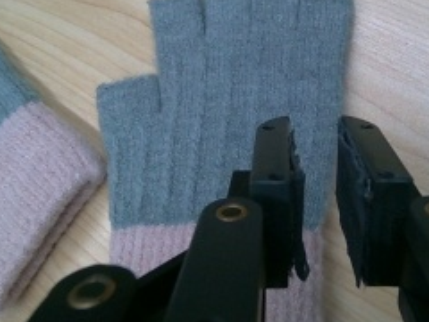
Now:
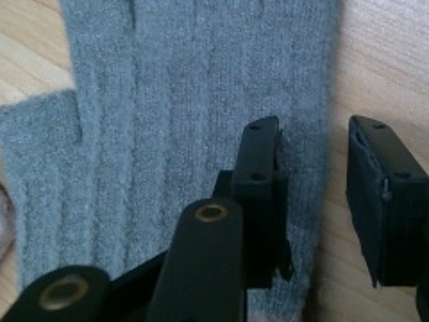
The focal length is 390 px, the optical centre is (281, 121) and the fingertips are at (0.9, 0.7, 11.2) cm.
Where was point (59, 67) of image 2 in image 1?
[142, 61]
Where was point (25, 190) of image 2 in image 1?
[117, 144]
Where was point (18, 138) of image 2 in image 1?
[114, 106]
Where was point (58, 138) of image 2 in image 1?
[144, 107]
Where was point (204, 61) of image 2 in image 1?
[256, 56]
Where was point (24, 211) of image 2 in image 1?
[116, 159]
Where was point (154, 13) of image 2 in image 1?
[220, 23]
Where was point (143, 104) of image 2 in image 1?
[211, 84]
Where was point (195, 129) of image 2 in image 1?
[248, 102]
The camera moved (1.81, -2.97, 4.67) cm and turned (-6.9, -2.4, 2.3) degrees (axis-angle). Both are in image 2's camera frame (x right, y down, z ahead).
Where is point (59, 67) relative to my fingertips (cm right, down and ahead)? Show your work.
Same point in image 1: (142, 61)
Lens distortion: small
Corrected for the turn = (142, 61) rotated by (6.9, 2.4, -2.3) degrees = (154, 18)
Disparity in x = 154 - 59 = 95 px
Pixels from centre = 154 - 281 = -127 px
Depth = (focal length · move right - pixels from centre · move ahead) / disparity = (390 · 1.81 - (-127) · 4.67) / 95 = (705.9 - (-593.09)) / 95 = 1298.99 / 95 = 13.7 cm
Right of the camera = (x - centre x) · depth / focal length = (59 - 281) · 13.7 / 390 = -7.8 cm
Down from the camera = (y - centre y) · depth / focal length = (67 - 121) · 13.7 / 390 = -1.9 cm
Offset = (right, down, depth) - fingertips = (-7.8, -1.9, 13.7) - (0.9, 0.7, 11.2) = (-8.7, -2.6, 2.5) cm
Is that point where the fingertips would close? no
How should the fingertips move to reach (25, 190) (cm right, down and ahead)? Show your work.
Same point in image 1: (117, 144)
Lens distortion: small
Corrected for the turn = (117, 144) rotated by (6.9, 2.4, -2.3) degrees = (136, 103)
Disparity in x = 136 - 25 = 111 px
Pixels from centre = 136 - 281 = -145 px
Depth = (focal length · move right - pixels from centre · move ahead) / disparity = (390 · 1.81 - (-145) · 4.67) / 111 = (705.9 - (-677.15)) / 111 = 1383.05 / 111 = 12.5 cm
Right of the camera = (x - centre x) · depth / focal length = (25 - 281) · 12.5 / 390 = -8.2 cm
Down from the camera = (y - centre y) · depth / focal length = (190 - 121) · 12.5 / 390 = 2.2 cm
Offset = (right, down, depth) - fingertips = (-8.2, 2.2, 12.5) - (0.9, 0.7, 11.2) = (-9.1, 1.5, 1.3) cm
Is that point where the fingertips would close? no
